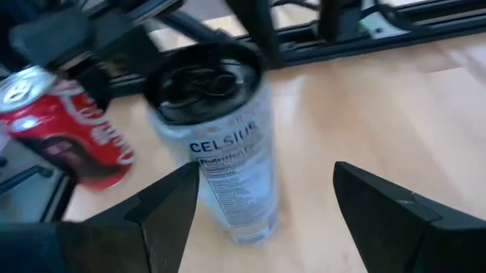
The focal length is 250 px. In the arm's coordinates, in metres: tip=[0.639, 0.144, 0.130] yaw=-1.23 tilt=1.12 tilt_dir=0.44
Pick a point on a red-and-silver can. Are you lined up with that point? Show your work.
Red-and-silver can: at (53, 117)
Where the gripper would land if lowered vertically: (286, 262)
Offset right in the image ≈ -0.164 m
Offset up in the image ≈ 0.082 m
Image right, in the arm's axes = (cos(yaw), sin(yaw)) = (cos(-1.23), sin(-1.23)) = (0.334, -0.942)
Image up, in the arm's axes = (-sin(yaw), cos(yaw)) = (0.942, 0.334)
Move = offset right × image right + offset up × image up = -0.164 × (0.334, -0.942) + 0.082 × (0.942, 0.334) = (0.022, 0.182) m
Target = tip + move = (0.639, 0.144) + (0.022, 0.182) = (0.661, 0.326) m
Length of the move = √(0.022² + 0.182²) = 0.183 m
Lined up (within 0.02 m)? 0.183 ≥ 0.02, so no
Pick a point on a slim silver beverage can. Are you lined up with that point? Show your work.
Slim silver beverage can: at (208, 98)
Where the gripper would land if lowered vertically: (286, 262)
Offset right in the image ≈ -0.019 m
Offset up in the image ≈ 0.026 m
Image right, in the arm's axes = (cos(yaw), sin(yaw)) = (cos(-1.23), sin(-1.23)) = (0.334, -0.942)
Image up, in the arm's axes = (-sin(yaw), cos(yaw)) = (0.942, 0.334)
Move = offset right × image right + offset up × image up = -0.019 × (0.334, -0.942) + 0.026 × (0.942, 0.334) = (0.018, 0.027) m
Target = tip + move = (0.639, 0.144) + (0.018, 0.027) = (0.657, 0.171) m
Length of the move = √(0.018² + 0.027²) = 0.032 m
Lined up (within 0.02 m)? 0.032 ≥ 0.02, so no
